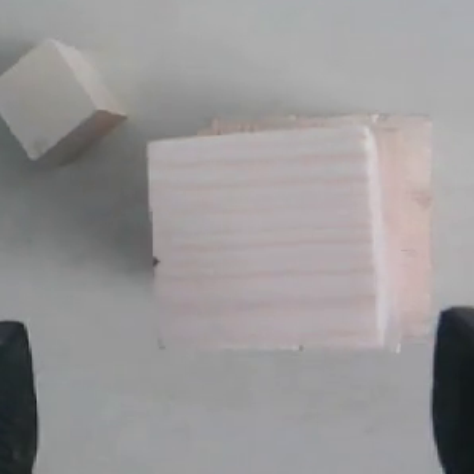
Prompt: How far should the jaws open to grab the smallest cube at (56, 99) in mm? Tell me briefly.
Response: That'd be about 52 millimeters.

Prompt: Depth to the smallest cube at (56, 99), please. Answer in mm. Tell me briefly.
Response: It's about 350 millimeters away.

